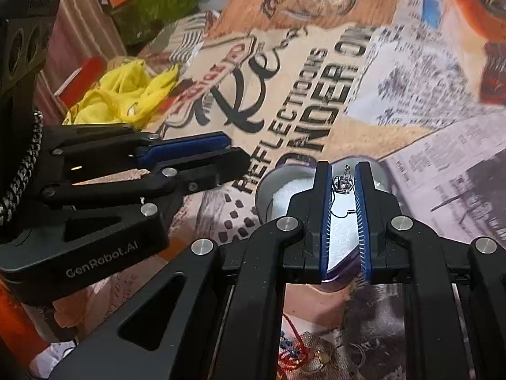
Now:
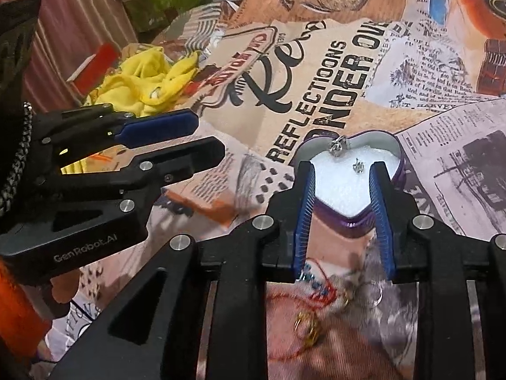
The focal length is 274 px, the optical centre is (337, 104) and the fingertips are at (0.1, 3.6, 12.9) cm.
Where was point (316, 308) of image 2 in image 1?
[286, 369]
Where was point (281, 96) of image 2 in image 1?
[252, 113]
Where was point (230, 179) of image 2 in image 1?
[189, 212]
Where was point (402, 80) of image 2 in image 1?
[392, 91]
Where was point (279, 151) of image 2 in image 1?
[247, 179]
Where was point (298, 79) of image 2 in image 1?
[272, 94]
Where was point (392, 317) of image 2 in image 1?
out of view
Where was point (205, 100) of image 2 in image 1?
[170, 120]
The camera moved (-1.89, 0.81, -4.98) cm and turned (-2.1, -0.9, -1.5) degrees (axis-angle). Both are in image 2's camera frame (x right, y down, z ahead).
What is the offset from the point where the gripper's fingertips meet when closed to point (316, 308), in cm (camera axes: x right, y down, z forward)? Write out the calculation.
Same point in image 1: (286, 369)
Lens distortion: too large to triangulate
Depth ≈ 16.4 cm
Right of the camera ≈ -1.6 cm
Down from the camera ≈ 15.5 cm
Offset = (right, down, depth) − fingertips = (-1.6, 15.5, 16.4) − (0.1, 3.6, 12.9) = (-1.7, 11.9, 3.5) cm
If I closed now, would that point be between the fingertips? no
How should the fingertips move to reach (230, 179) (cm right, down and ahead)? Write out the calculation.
Same point in image 1: (189, 212)
Lens distortion: too large to triangulate
Depth ≈ 25.3 cm
Right of the camera ≈ -10.8 cm
Down from the camera ≈ 7.6 cm
Offset = (right, down, depth) − fingertips = (-10.8, 7.6, 25.3) − (0.1, 3.6, 12.9) = (-10.9, 4.0, 12.4) cm
If I closed now, would that point be between the fingertips? no
